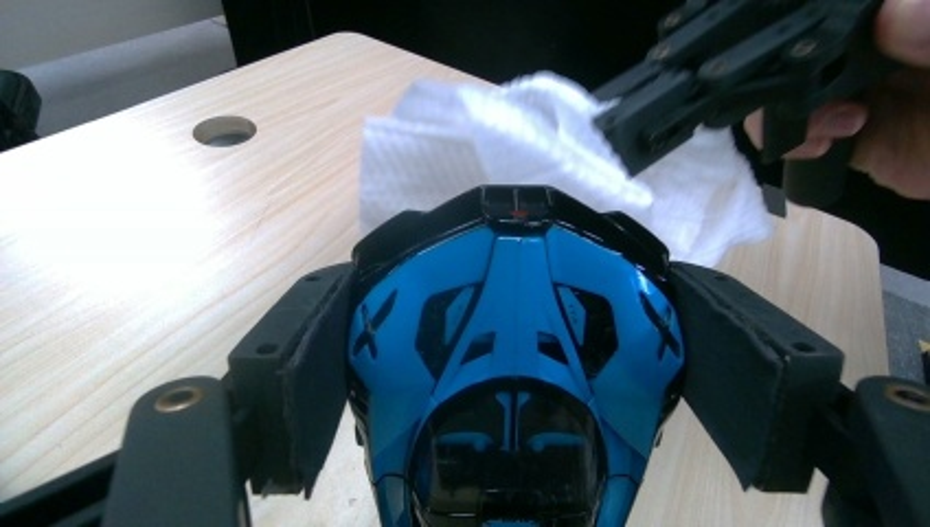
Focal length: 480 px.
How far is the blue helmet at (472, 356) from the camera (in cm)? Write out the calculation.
True size ≈ 6.0 cm
Endpoints: (347, 356), (683, 356)
Apparent size = 683 − 347 = 336 px
Depth = focal length × true size ÷ apparent size = 480 × 6.0 ÷ 336 = 8.6 cm
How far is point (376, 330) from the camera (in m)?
0.08
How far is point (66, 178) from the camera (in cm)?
33.2
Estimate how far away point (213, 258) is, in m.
0.30
